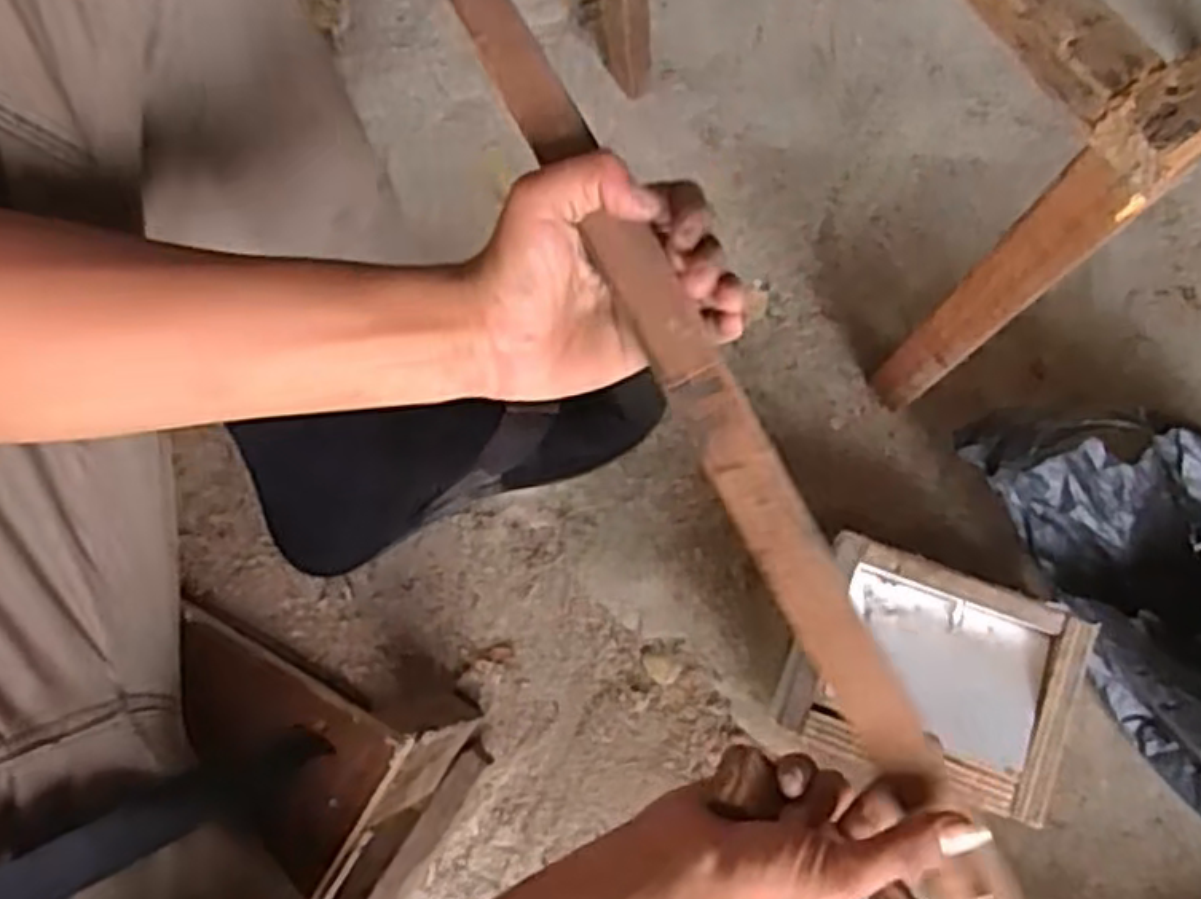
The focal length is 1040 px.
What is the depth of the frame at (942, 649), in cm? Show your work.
Edges: (785, 659), (1063, 755)
Actual span ≈ 17.3 cm
Apparent span = √((1063 − 785)² + (755 − 659)²) = 294 px
Depth = focal length × actual span ÷ apparent span = 1040 × 17.3 ÷ 294 = 61.2 cm
